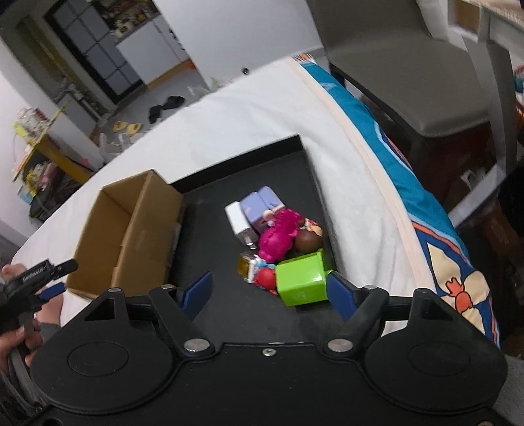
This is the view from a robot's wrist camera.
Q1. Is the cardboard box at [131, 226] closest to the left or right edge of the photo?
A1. left

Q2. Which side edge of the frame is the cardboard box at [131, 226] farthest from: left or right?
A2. right

